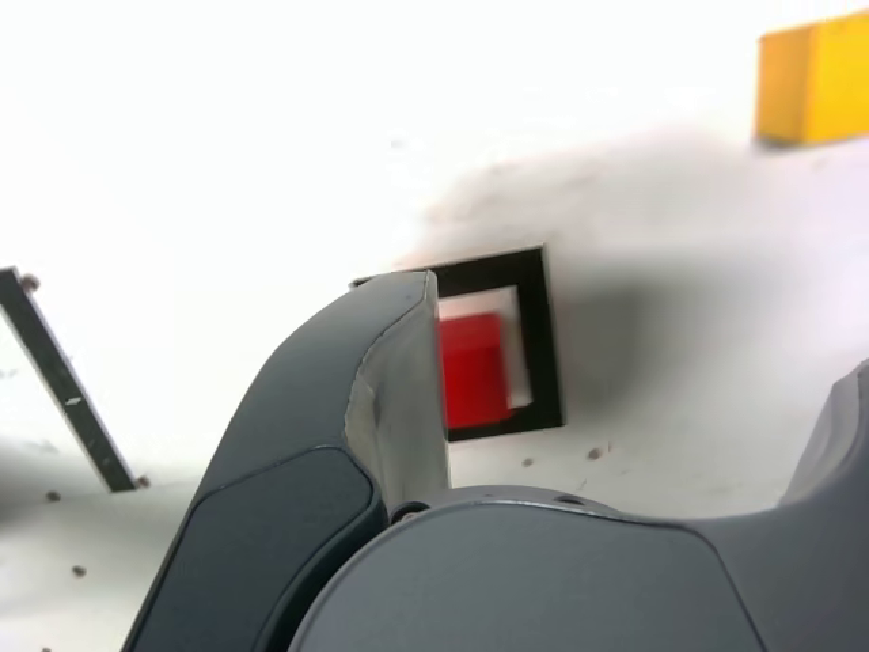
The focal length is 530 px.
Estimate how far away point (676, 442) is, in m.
0.300
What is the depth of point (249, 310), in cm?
27.7
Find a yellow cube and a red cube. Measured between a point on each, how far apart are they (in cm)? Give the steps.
Yellow cube: at (812, 86), depth ≈ 18.9 cm
Red cube: at (471, 371), depth ≈ 23.7 cm
Gap across the image ≈ 16.0 cm
Depth gap = 23.7 - 18.9 = 4.8 cm
Straight-line distance = √(gap across the image² + depth gap²) = √(16.0² + 4.8²) = 16.7 cm
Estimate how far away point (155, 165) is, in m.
0.248
